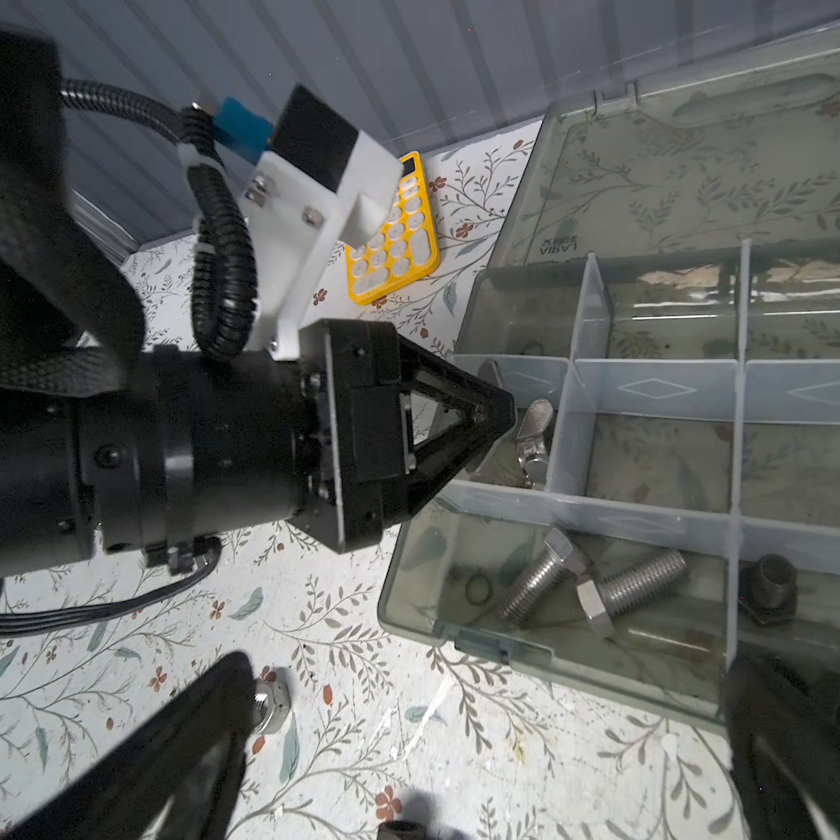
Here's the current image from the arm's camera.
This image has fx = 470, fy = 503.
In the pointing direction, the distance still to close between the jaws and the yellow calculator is fourteen inches.
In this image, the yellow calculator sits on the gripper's left.
